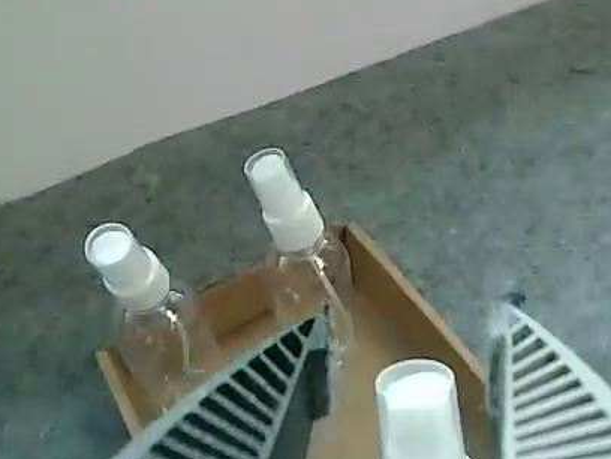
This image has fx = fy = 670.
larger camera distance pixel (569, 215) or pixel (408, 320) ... pixel (569, 215)
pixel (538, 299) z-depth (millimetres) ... 389
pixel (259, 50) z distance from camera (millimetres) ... 494
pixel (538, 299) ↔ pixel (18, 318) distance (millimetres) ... 307
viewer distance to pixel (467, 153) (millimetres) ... 475
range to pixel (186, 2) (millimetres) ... 446
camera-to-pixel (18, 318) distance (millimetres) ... 414
